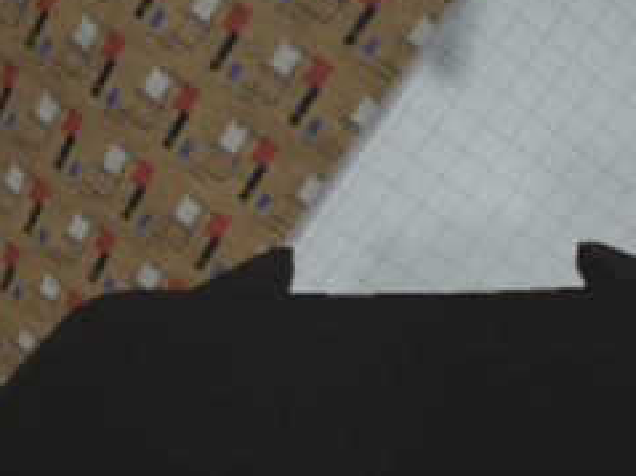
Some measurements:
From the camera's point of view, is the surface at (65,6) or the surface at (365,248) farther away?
the surface at (65,6)

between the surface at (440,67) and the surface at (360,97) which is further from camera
the surface at (360,97)

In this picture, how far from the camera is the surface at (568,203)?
about 0.196 m

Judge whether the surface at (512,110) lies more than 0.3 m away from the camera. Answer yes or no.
no

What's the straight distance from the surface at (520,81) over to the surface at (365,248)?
about 0.074 m

